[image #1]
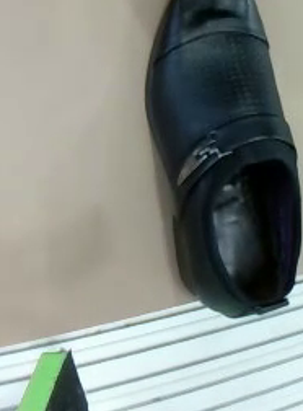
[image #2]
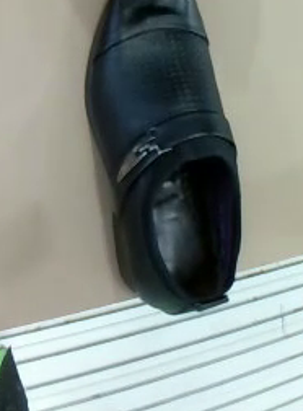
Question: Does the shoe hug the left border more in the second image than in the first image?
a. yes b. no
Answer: a.

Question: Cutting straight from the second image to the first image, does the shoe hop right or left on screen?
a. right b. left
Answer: a.

